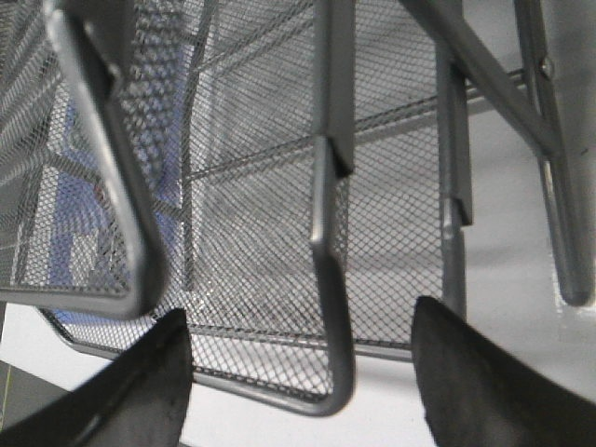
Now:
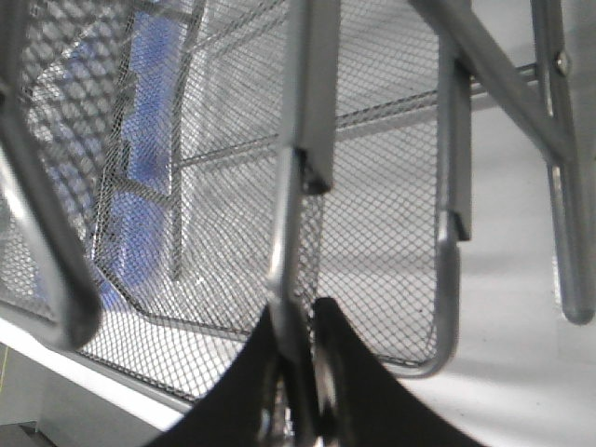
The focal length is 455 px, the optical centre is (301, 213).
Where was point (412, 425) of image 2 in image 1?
on the gripper
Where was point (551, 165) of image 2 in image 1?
[542, 160]
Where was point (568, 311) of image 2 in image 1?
[565, 294]
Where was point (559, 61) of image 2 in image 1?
[543, 66]
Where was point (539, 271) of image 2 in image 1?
[536, 259]
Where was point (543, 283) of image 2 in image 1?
[540, 270]
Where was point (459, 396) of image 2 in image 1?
hidden
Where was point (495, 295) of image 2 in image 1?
[497, 285]
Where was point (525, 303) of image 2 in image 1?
[525, 290]
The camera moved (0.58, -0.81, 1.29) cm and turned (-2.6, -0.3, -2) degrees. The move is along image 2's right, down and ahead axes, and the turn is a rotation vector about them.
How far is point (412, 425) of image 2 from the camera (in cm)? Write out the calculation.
In image 1: it moves with the camera, so can't triangulate
Estimated depth ≈ 6.4 cm
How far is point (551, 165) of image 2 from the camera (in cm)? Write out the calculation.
In image 1: (542, 160)
Lens distortion: small
Without the rotation = (542, 160) rotated by (2.6, 0.3, 2) degrees = (549, 147)
Parallax in y = 147 − 165 = -18 px
Pixels from centre = 147 − 213 = -66 px
Depth = (focal length × move down − pixels from centre × move ahead) / parallax = (455 × (-0.81) − (-66) × 1.29) / (-18) = (-368.55 − (-85.14)) / (-18) = -283.41 / (-18) = 15.7 cm
